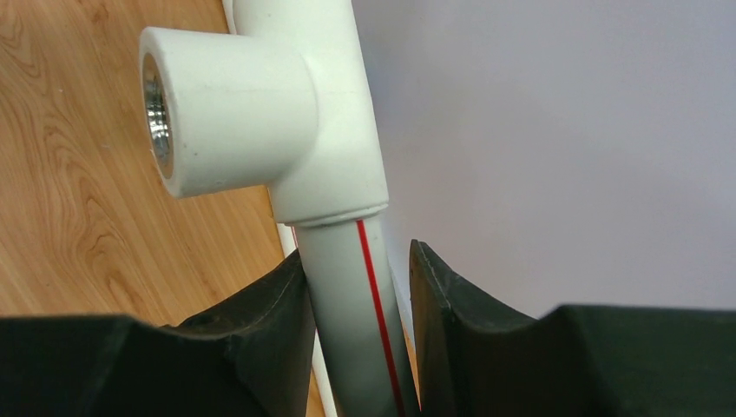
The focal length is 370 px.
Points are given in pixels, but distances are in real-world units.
Q: Based on this photo, what's the distance between the spot at column 546, row 72 and the spot at column 151, row 240?
A: My estimate is 0.464 m.
Q: Based on this photo, what's the distance between the spot at column 19, row 53 and the spot at column 412, row 195?
A: My estimate is 0.476 m.
Q: Based on this photo, what's the distance between the spot at column 510, row 73 and the spot at column 174, row 159?
A: My estimate is 0.412 m.
Q: What's the camera's distance to the spot at column 510, row 73?
A: Its depth is about 0.409 m.
Q: Who's closer to the camera, the spot at column 151, row 240 or the spot at column 412, row 195?
A: Pretty sure it's the spot at column 151, row 240.
Q: Which one's nearer, the spot at column 546, row 72 or the spot at column 174, row 159?
A: The spot at column 174, row 159 is closer.
Q: How much extra depth does the spot at column 489, row 233 have over the spot at column 19, row 53?
A: The spot at column 489, row 233 is farther by 0.148 m.
